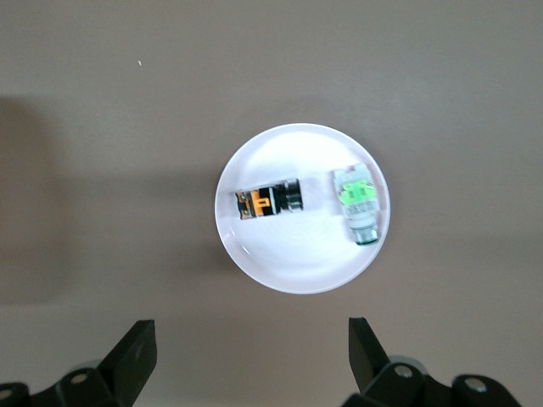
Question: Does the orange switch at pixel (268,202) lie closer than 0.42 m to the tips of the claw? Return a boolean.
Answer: true

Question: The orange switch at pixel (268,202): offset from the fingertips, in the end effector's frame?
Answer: right: 0.008 m, up: 0.043 m, forward: 0.172 m

